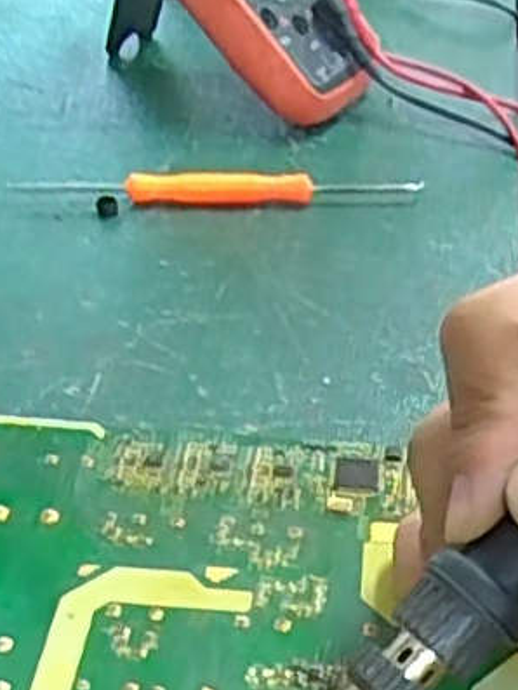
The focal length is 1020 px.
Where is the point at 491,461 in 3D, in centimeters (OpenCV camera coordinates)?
(4.4, 2.2, 18.8)

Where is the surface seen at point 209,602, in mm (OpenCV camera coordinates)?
(-12, 63, 245)

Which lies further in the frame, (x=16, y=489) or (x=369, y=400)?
(x=369, y=400)

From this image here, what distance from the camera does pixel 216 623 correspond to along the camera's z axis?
0.240 metres

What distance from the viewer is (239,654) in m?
0.233

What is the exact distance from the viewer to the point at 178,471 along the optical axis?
0.282 metres

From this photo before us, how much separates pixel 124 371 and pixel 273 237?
0.107 m

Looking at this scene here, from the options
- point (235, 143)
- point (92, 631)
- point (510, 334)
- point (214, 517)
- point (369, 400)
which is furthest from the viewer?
point (235, 143)

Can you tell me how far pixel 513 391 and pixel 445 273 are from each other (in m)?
0.237

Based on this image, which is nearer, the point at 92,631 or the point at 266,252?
the point at 92,631

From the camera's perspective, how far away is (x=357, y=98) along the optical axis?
52.7 centimetres

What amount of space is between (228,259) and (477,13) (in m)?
0.288

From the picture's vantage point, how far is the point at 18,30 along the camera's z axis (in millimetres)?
604

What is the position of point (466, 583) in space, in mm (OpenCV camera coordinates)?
(38, 44, 182)

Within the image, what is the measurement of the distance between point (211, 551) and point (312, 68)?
31.1 centimetres

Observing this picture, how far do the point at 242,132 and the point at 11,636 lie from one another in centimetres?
33.3

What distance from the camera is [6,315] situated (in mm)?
400

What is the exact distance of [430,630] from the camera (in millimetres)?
181

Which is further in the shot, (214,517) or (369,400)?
(369,400)

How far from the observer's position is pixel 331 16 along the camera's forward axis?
1.714ft

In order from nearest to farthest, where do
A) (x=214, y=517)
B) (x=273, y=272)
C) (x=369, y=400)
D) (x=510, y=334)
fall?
(x=510, y=334)
(x=214, y=517)
(x=369, y=400)
(x=273, y=272)

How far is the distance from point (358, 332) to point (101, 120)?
202 millimetres

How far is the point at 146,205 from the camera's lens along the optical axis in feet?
1.515
